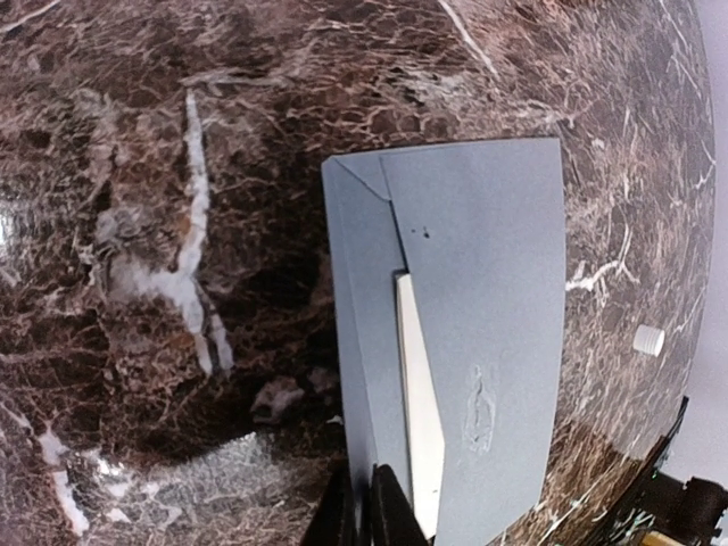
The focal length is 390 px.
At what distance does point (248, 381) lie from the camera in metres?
0.10

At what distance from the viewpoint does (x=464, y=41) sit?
11.6 cm

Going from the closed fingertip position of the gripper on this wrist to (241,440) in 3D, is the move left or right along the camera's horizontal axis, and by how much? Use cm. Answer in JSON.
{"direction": "left", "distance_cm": 3.5}

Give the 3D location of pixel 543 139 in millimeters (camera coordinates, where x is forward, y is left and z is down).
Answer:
(143, -79, -57)

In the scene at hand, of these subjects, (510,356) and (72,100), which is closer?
(72,100)

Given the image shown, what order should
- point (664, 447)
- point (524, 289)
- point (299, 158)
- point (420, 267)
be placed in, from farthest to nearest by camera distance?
point (664, 447), point (524, 289), point (420, 267), point (299, 158)

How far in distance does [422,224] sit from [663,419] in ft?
1.73

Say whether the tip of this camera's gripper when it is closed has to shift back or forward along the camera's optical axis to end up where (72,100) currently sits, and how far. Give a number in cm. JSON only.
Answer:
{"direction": "back", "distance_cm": 2.6}

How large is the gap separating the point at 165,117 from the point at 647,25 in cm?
33.9

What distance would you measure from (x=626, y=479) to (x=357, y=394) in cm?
45.7

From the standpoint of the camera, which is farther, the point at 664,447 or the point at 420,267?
the point at 664,447

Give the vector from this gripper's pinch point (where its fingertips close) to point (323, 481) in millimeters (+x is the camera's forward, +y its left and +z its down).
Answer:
(27, 13, 16)

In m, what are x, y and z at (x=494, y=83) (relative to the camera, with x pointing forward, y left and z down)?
(0.125, -0.051, -0.070)

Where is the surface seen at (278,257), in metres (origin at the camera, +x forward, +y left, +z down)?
(0.099, 0.020, -0.004)

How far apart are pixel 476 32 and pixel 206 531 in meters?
0.19

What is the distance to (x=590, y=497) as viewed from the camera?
282 mm

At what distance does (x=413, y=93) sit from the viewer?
10.9 cm

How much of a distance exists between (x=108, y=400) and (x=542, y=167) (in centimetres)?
17.1

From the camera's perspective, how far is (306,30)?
0.09m

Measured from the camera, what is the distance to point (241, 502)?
0.10 metres

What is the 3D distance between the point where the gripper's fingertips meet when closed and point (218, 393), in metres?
0.04

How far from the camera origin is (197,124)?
0.271 feet

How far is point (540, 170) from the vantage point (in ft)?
0.47

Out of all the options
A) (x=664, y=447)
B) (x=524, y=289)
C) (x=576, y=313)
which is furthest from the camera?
(x=664, y=447)

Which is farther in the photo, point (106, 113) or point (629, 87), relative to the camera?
point (629, 87)

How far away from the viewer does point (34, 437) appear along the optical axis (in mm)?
72
